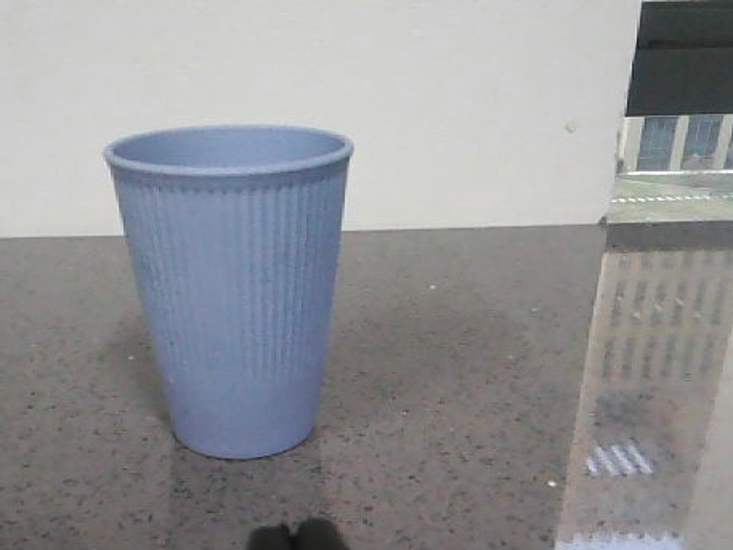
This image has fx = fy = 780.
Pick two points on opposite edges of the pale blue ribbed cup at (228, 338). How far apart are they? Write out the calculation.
Actual size ≈ 12.6 cm
Endpoints: (228, 125), (228, 457)
Apparent size = 457 - 125 = 332 px
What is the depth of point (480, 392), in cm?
33.7
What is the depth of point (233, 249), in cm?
24.1
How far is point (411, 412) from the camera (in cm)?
31.9
